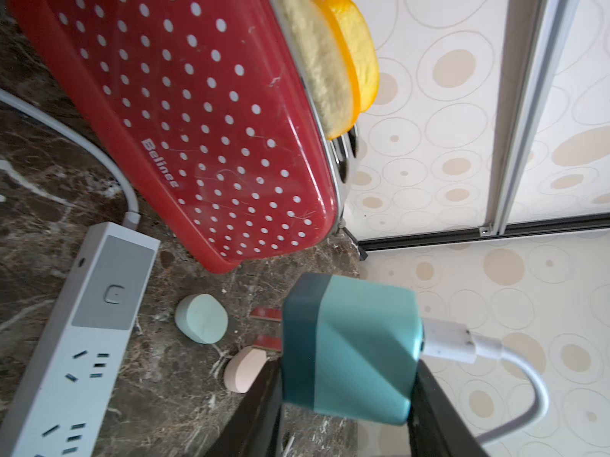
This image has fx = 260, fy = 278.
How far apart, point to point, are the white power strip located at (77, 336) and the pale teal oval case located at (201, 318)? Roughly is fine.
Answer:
Roughly 0.11 meters.
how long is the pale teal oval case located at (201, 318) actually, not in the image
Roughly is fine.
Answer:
0.06 meters, roughly.
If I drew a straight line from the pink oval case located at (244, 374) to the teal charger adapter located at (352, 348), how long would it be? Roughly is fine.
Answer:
approx 0.31 meters
